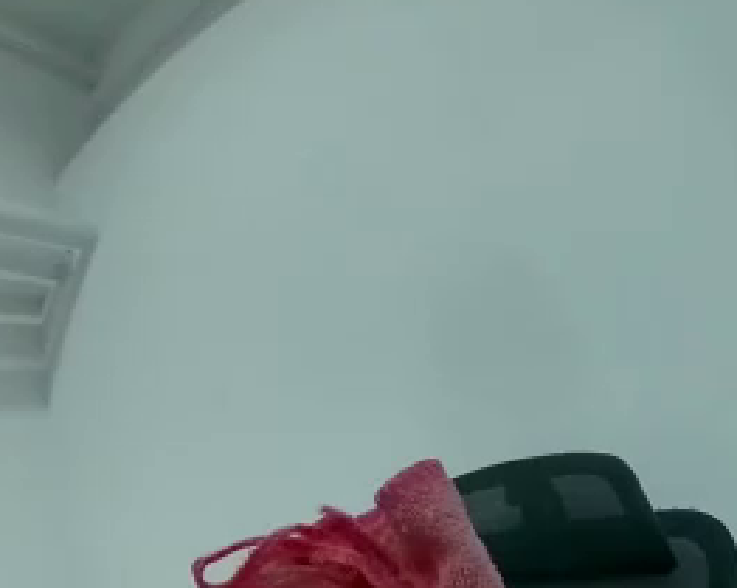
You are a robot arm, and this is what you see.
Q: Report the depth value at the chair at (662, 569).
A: 0.349 m
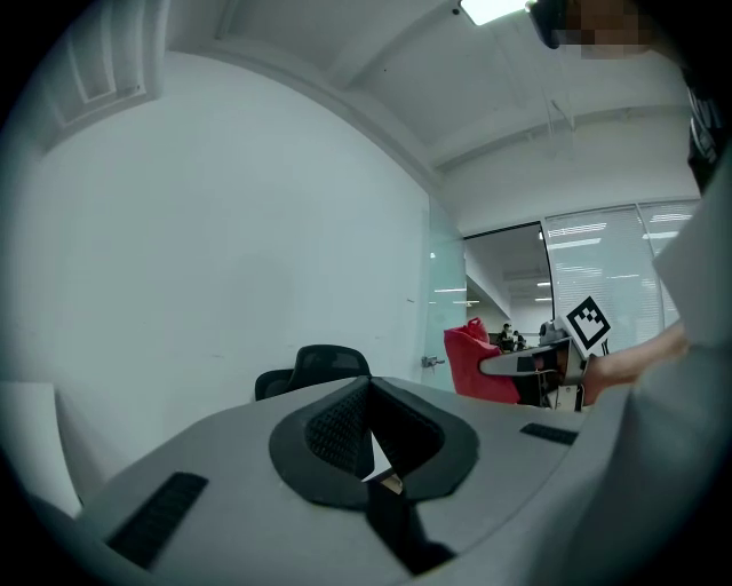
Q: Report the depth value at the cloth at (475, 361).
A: 0.215 m
